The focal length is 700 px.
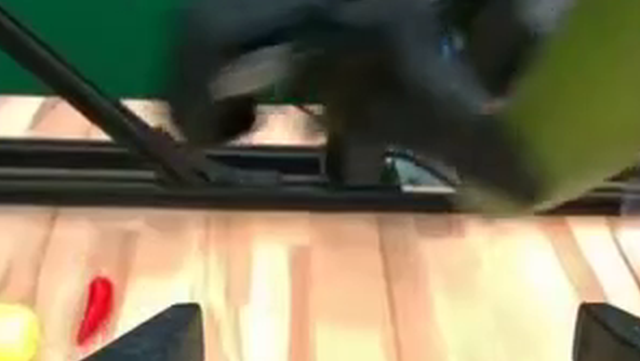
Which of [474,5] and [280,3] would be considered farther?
[474,5]

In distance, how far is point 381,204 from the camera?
23.02 inches

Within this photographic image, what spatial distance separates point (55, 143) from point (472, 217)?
36.3 centimetres

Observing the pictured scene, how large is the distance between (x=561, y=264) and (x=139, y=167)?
351 mm

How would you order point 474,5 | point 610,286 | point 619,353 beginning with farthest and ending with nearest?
1. point 610,286
2. point 474,5
3. point 619,353

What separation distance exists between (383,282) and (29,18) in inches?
48.54

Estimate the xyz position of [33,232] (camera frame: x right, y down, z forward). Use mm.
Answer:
(-219, 40, 542)

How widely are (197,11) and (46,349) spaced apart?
32.9cm

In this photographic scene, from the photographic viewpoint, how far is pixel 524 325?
483 mm

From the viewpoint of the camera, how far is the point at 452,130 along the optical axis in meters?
0.215

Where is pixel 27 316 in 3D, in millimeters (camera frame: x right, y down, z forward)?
(-175, 82, 419)

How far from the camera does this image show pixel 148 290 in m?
0.495

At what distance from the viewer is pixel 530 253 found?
21.65 inches

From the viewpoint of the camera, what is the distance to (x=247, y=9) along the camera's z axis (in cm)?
19.3

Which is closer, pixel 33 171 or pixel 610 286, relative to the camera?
pixel 610 286

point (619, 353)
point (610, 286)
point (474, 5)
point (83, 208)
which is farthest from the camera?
point (83, 208)

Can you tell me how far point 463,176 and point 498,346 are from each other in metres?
0.279

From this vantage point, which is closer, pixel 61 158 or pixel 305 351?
pixel 305 351

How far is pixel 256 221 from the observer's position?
1.862 feet

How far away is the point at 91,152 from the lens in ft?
1.977

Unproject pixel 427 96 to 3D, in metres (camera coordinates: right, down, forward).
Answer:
(0.033, -0.025, 0.216)

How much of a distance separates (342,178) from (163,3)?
984 mm

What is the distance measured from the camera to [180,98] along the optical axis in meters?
0.203
